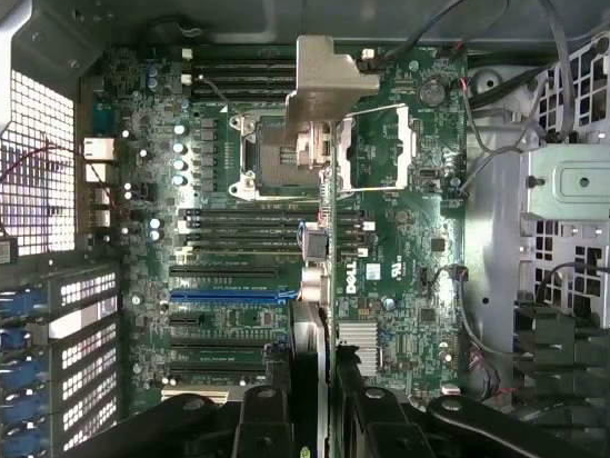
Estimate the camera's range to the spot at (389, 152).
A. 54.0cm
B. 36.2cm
B
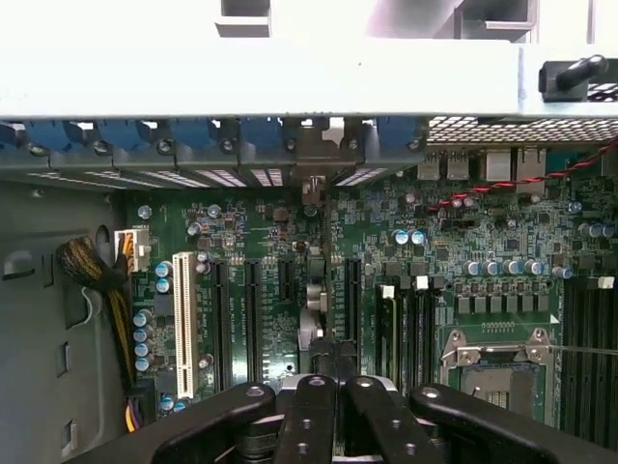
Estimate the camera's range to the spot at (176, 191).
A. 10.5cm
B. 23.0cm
B
